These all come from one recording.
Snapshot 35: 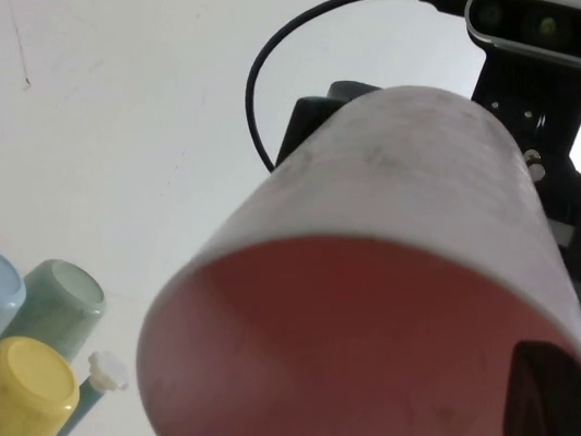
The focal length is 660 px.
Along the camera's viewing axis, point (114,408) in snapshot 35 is six hundred eighty-one millimetres out.
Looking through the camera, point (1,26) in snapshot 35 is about five hundred thirty-nine millimetres away.
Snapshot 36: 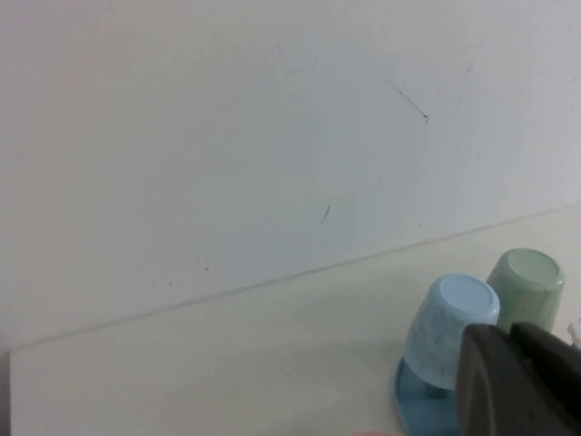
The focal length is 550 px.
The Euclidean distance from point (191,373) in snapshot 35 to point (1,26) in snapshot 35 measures four hundred ninety-two millimetres.
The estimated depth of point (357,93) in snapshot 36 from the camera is five hundred sixty-one millimetres.
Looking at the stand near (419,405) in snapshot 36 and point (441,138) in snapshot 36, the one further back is point (441,138) in snapshot 36.
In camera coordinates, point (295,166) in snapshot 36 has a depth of five hundred ninety-four millimetres.
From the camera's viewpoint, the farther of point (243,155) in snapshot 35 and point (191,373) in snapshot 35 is point (243,155) in snapshot 35.
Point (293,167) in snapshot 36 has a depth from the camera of five hundred ninety-four millimetres.
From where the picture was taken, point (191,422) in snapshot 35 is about one hundred thirty-three millimetres away.
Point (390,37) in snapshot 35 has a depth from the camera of seven hundred seventy-three millimetres.
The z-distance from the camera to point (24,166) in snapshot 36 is four hundred ninety-one millimetres.
